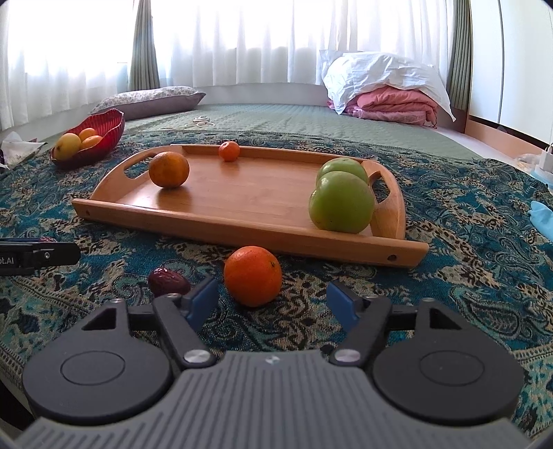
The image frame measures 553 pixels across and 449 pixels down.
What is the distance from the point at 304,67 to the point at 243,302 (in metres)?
1.671

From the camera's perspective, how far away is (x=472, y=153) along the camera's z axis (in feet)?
2.284

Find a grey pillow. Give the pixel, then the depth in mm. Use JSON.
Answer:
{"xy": [152, 101], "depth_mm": 1199}

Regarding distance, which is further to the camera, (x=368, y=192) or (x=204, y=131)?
(x=204, y=131)

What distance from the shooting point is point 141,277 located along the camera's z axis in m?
0.179

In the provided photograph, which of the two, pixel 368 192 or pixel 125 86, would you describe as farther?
pixel 125 86

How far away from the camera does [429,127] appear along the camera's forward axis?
1177mm

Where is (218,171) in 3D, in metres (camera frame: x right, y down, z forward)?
(-0.080, -0.071, 0.372)

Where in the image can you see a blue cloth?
(542, 213)

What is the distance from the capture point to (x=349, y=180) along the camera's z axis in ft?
0.673

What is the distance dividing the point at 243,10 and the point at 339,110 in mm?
975

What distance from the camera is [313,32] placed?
132.4cm

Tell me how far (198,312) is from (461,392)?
9.3 centimetres

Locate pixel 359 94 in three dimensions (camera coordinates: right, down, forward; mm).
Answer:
(452, -657, 1185)

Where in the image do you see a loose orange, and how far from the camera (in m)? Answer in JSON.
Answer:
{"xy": [252, 275], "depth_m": 0.153}

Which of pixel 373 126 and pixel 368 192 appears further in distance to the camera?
pixel 373 126

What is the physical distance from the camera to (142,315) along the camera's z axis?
8.0 cm

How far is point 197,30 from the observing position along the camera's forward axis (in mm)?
1379

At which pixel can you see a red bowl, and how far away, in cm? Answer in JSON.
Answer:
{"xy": [106, 139], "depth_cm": 46.1}

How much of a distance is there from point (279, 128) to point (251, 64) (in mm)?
1054

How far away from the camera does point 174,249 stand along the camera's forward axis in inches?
8.53

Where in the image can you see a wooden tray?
(193, 213)
